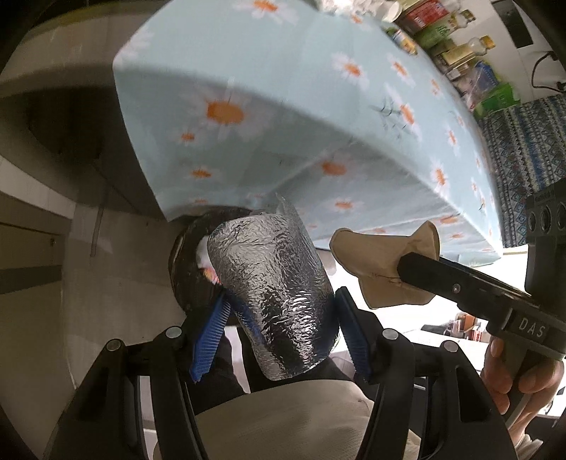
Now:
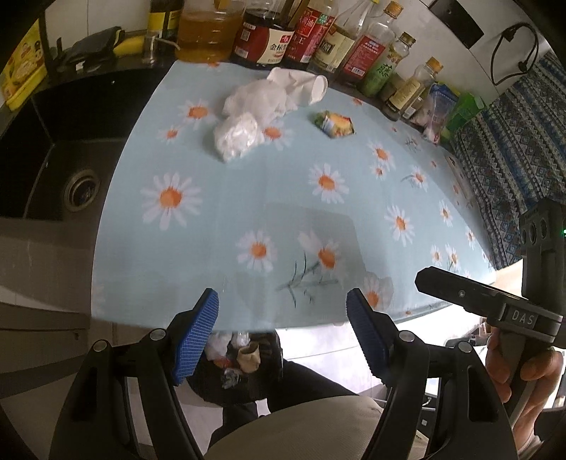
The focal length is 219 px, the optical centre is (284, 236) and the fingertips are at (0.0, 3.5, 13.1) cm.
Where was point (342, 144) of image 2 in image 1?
[408, 58]
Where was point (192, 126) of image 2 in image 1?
out of view
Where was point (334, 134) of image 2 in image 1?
[403, 46]
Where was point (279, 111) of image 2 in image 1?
[362, 7]
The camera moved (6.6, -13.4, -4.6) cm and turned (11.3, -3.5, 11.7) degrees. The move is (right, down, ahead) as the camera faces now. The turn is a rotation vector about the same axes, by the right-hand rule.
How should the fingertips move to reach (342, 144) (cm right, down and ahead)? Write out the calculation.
In image 1: (408, 58)
Lens distortion: too large to triangulate
Depth by eye ~ 31.2 cm
Right of the camera ~ 9.1 cm
Down from the camera ~ -14.3 cm
Offset = (right, down, depth) - fingertips = (9.1, -14.3, 31.2) - (0.0, 3.5, 13.1) = (9.1, -17.8, 18.1) cm
Between the fingers? no
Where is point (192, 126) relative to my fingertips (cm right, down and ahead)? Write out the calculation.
In image 1: out of view, so can't triangulate
Depth by eye ~ 23.2 cm
Right of the camera ~ -11.4 cm
Down from the camera ~ -13.8 cm
Offset = (right, down, depth) - fingertips = (-11.4, -13.8, 23.2) - (0.0, 3.5, 13.1) = (-11.4, -17.3, 10.1) cm
Between the fingers? no
